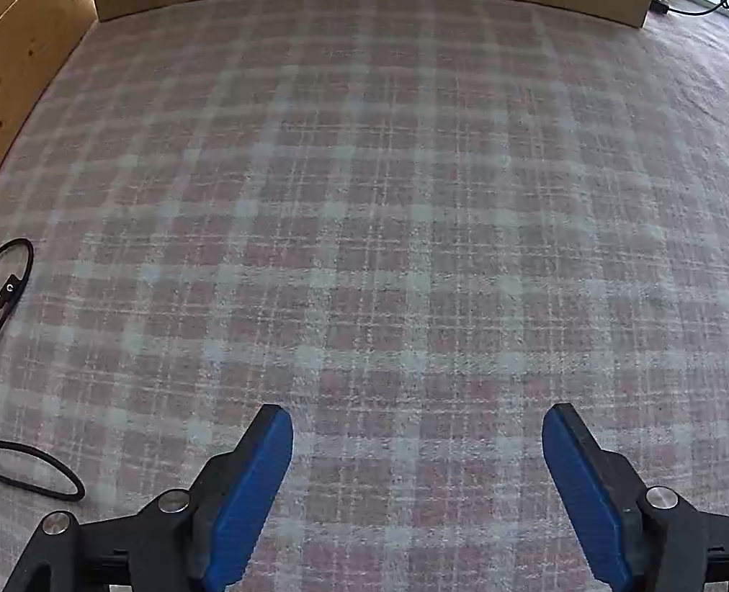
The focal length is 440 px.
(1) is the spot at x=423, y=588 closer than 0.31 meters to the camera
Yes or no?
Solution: Yes
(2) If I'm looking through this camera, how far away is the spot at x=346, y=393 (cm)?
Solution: 21.3 centimeters
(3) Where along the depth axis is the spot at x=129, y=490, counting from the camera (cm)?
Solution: 19.5 centimeters
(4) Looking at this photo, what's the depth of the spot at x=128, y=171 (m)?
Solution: 0.274 meters
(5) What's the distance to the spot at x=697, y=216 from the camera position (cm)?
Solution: 24.6 centimeters
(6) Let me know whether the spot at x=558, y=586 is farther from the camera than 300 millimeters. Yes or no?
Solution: No
